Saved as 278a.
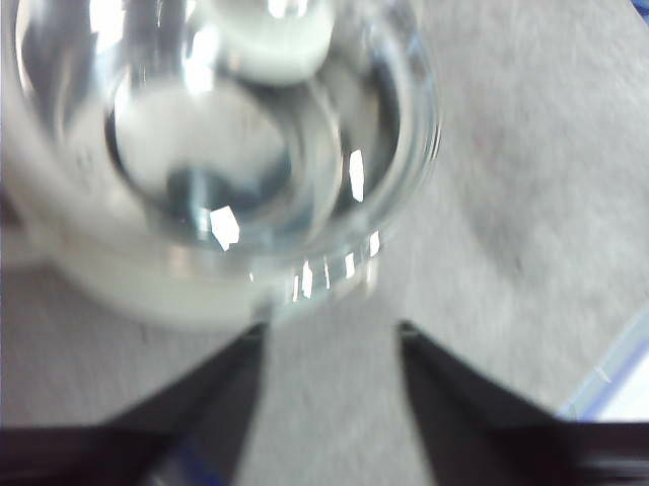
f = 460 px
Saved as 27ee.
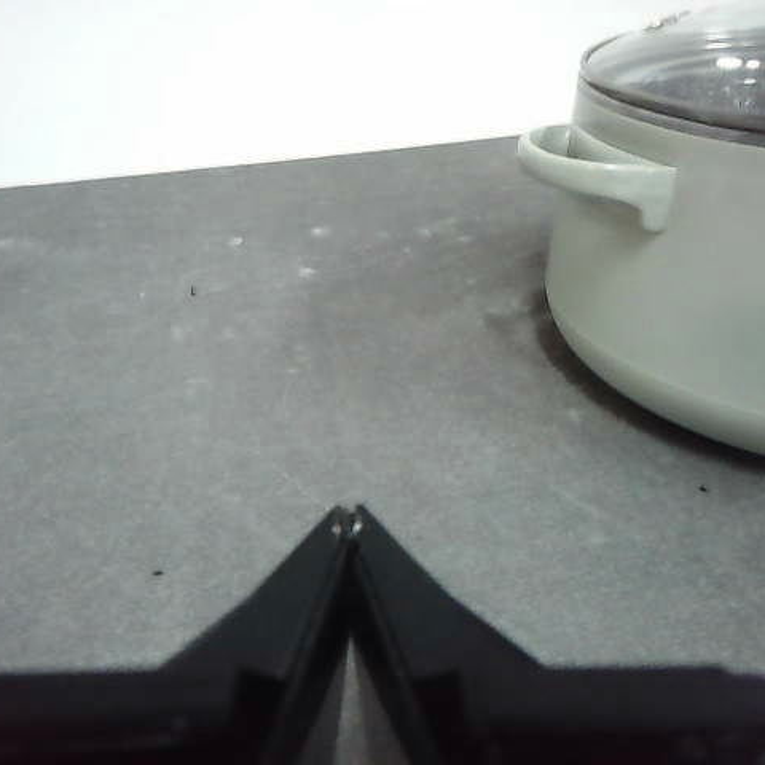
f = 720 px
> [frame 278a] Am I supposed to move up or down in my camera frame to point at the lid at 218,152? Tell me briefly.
Up from the camera's view.
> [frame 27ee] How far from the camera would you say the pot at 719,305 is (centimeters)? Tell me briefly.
Somewhere near 26.7 cm.
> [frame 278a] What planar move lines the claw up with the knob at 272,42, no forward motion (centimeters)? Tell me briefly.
The move is 2.8 cm to the left and 8.3 cm up.
